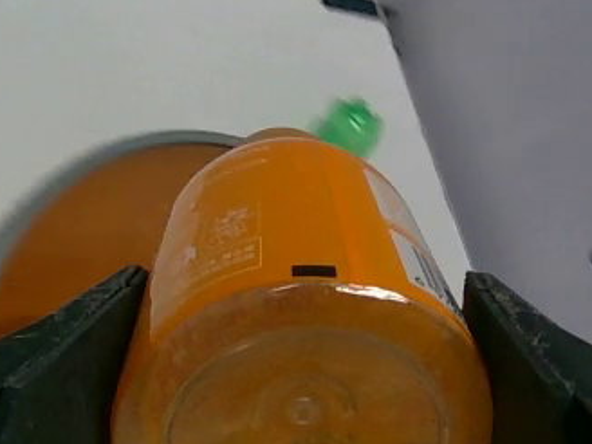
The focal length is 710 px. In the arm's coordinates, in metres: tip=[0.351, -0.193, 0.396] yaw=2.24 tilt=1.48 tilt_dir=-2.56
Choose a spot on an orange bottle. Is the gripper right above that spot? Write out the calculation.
Orange bottle: pixel (302, 425)
Where the gripper would land: (309, 286)
Gap right in the picture: about -0.017 m
Gap up in the picture: about -0.035 m
Picture right, in the arm's axes = (cos(yaw), sin(yaw)) = (cos(2.24), sin(2.24)) = (-0.620, 0.784)
Picture up, in the arm's axes = (-sin(yaw), cos(yaw)) = (-0.784, -0.620)
Move = gap right * picture right + gap up * picture up = -0.017 * (-0.620, 0.784) + (-0.035) * (-0.784, -0.620) = (0.038, 0.008) m
New position = tip + move = (0.351, -0.193) + (0.038, 0.008) = (0.389, -0.185) m
Distance to move = sqrt(0.038^2 + 0.008^2) = 0.039 m
Lined up (within 0.02 m)? 0.039 >= 0.02, so no
